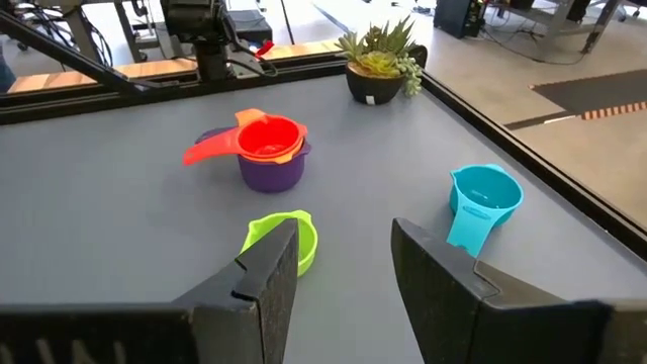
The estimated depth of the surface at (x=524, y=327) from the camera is 48 mm.
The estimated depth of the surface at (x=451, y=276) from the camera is 68 mm.
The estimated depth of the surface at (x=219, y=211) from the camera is 376 mm.
